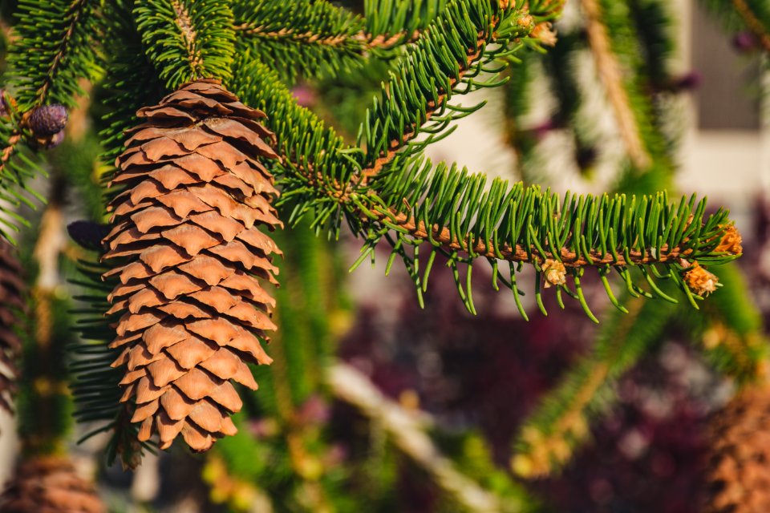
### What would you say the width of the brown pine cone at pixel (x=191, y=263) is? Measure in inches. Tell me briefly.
Maybe 1.8 inches.

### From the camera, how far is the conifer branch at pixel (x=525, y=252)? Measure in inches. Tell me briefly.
12.1 inches or so.

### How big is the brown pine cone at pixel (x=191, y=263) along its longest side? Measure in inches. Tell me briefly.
Roughly 3.9 inches.

